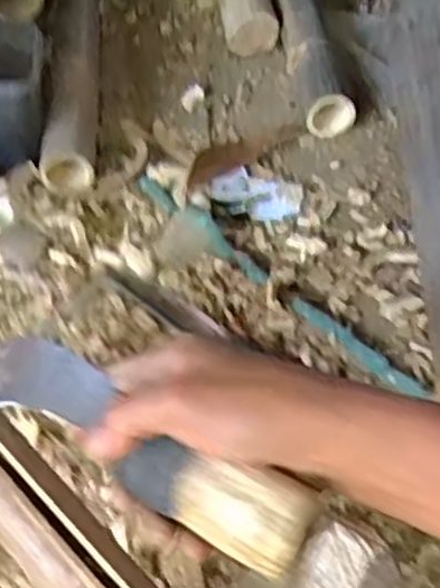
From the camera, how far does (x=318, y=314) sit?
0.70 m

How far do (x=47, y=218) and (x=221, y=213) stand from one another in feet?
0.56

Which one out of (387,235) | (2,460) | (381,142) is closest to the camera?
(2,460)

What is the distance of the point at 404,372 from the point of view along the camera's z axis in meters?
0.67

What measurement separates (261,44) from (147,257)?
0.33m

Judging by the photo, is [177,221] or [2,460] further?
[177,221]

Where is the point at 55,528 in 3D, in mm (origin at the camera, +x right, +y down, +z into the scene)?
(-103, 147, 487)

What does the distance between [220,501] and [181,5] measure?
805mm

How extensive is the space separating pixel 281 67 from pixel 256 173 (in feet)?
0.54

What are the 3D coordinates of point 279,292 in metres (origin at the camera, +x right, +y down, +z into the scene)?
(0.053, -0.001, 0.717)

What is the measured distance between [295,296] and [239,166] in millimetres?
178

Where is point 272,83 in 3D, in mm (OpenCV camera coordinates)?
(59, -237, 915)

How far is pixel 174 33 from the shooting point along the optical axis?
981mm

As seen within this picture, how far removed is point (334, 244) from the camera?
0.77m

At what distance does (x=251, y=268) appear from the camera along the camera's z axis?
2.444 feet

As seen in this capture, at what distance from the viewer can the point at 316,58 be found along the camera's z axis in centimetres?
84.9

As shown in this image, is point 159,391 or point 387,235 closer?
point 159,391

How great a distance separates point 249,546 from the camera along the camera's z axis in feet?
1.13

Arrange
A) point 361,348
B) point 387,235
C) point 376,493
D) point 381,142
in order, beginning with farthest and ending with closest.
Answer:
1. point 381,142
2. point 387,235
3. point 361,348
4. point 376,493

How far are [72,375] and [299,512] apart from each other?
0.536 feet

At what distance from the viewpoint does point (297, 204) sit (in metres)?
0.80

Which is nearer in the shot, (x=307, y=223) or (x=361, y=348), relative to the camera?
(x=361, y=348)

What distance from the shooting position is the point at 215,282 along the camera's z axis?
2.410ft
